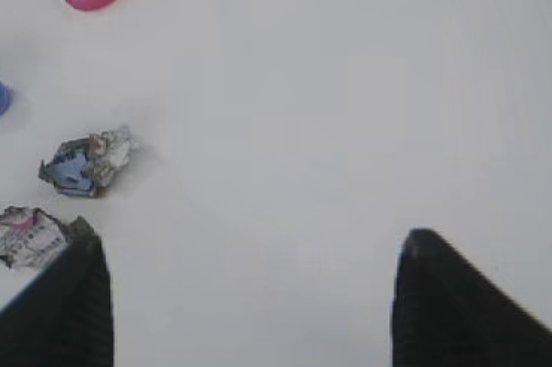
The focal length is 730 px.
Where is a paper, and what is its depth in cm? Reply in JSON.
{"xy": [14, 236], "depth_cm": 35.8}
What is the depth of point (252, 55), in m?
0.41
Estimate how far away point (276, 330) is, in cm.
36.6
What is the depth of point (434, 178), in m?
0.39
